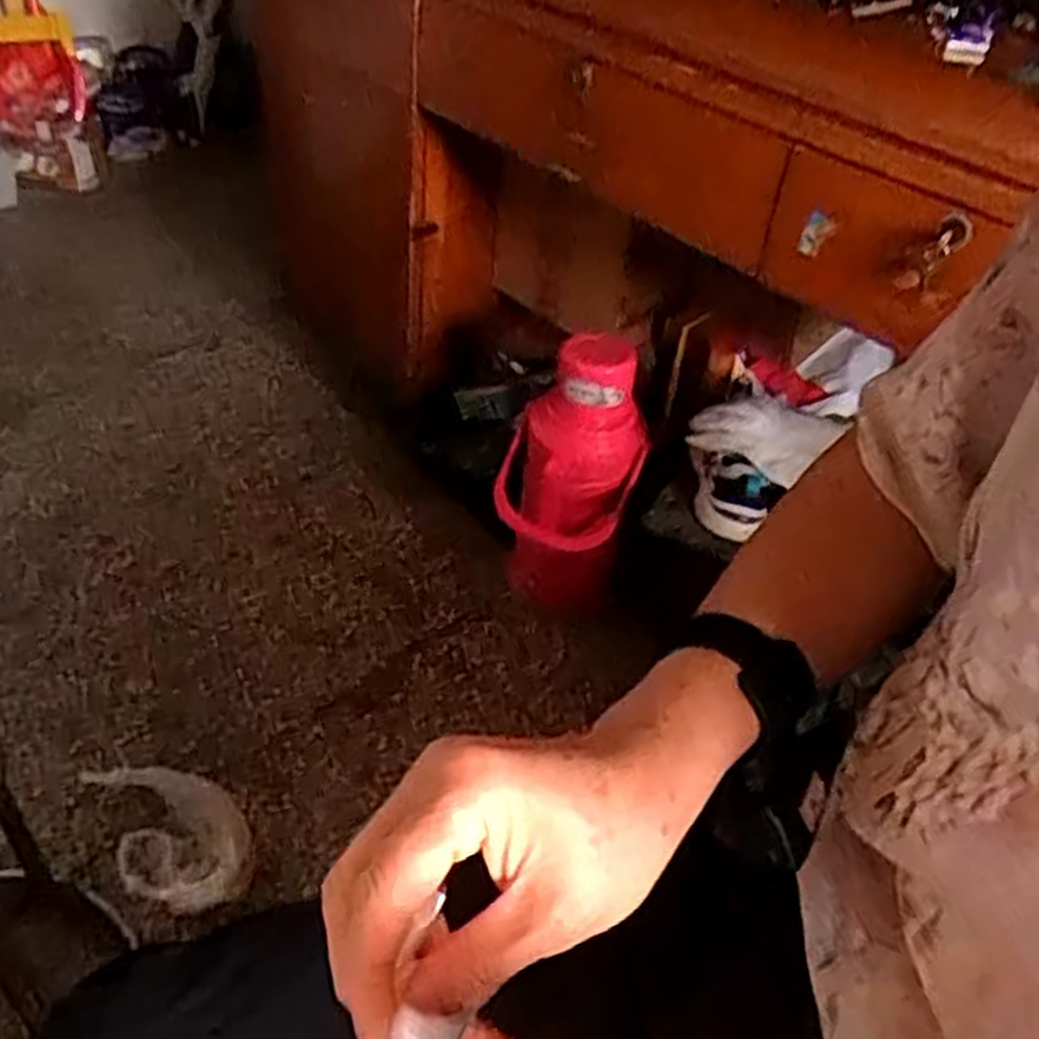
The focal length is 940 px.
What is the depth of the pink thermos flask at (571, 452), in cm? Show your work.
Edges: (618, 334), (530, 594)
Actual span ≈ 37.5 cm
Apparent span = sqrt((618 - 530)^2 + (594 - 334)^2) = 274 px
Distance from the camera = focal length * actual span / apparent span = 940 * 37.5 / 274 = 128.6 cm
